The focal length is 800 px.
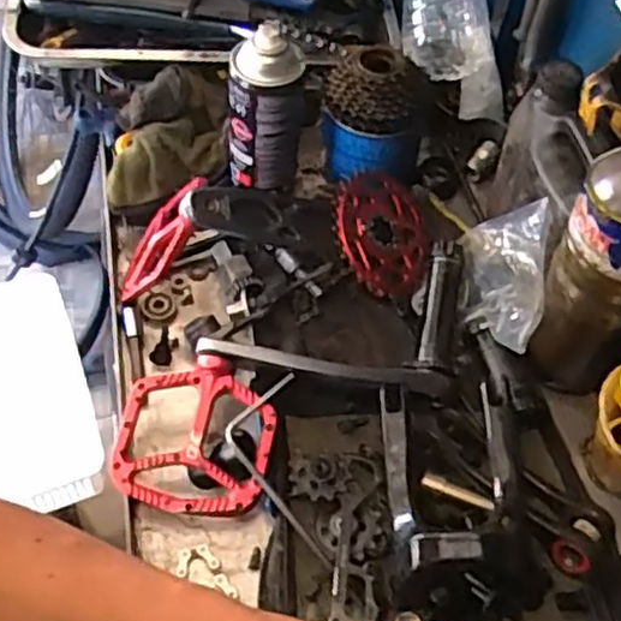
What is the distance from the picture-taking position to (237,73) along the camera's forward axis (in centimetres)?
67.4

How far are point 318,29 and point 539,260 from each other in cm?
34.4

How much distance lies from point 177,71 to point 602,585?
585 millimetres

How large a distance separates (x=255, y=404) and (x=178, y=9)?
16.22 inches

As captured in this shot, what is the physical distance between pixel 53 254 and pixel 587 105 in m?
1.542

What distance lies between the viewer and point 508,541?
548 millimetres

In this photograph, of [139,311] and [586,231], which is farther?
[139,311]

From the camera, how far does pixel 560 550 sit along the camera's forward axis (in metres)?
0.581

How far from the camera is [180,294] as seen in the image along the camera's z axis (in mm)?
723

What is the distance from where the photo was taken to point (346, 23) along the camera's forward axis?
83.7cm

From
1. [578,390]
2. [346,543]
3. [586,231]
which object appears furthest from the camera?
[578,390]

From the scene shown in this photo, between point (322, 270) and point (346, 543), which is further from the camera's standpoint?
point (322, 270)

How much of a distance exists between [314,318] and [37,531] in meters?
0.346

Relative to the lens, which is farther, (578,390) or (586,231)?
(578,390)

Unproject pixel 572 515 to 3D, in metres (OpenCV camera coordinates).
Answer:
(0.190, 0.148, 0.590)

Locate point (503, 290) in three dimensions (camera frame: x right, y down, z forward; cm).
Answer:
(16.1, -1.7, 66.6)

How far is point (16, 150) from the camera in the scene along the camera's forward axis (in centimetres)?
192.3

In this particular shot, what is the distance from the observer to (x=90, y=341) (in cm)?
162.9

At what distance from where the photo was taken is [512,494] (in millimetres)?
564

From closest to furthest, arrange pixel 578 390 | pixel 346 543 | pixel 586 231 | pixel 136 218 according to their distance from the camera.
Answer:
pixel 586 231, pixel 346 543, pixel 578 390, pixel 136 218

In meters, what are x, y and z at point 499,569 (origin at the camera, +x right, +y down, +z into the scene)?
(0.126, 0.172, 0.547)

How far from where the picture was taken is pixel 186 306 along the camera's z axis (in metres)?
0.727
